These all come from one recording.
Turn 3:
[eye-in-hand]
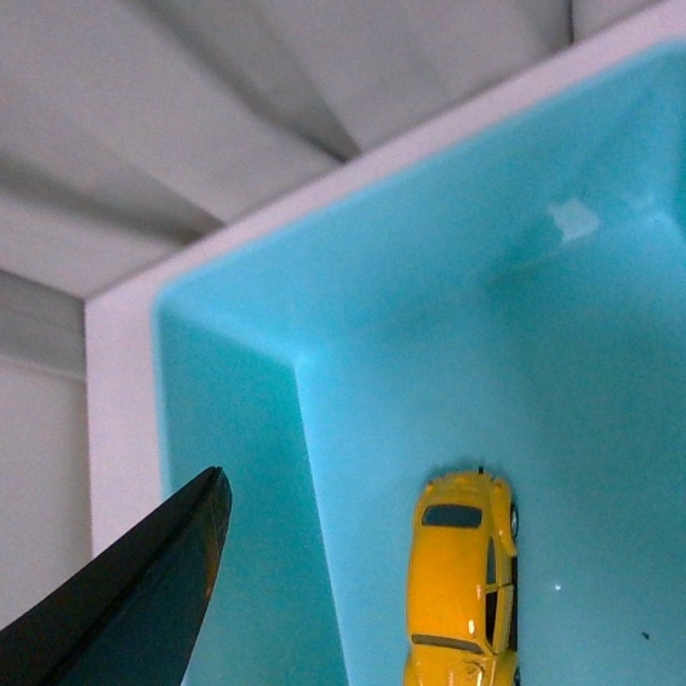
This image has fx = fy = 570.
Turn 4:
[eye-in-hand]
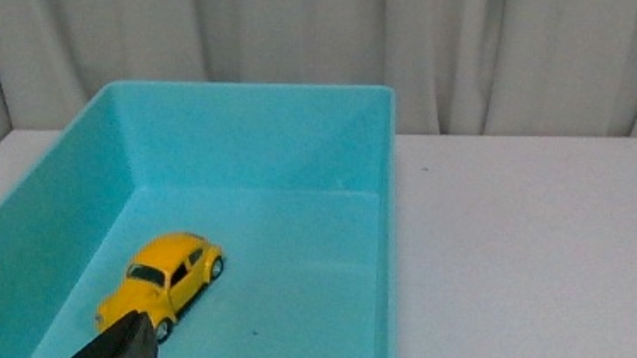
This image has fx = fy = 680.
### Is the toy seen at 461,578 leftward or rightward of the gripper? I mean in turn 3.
right

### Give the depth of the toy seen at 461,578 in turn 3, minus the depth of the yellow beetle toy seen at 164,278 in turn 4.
-19.4 centimetres

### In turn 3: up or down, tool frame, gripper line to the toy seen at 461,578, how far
12.7 centimetres down

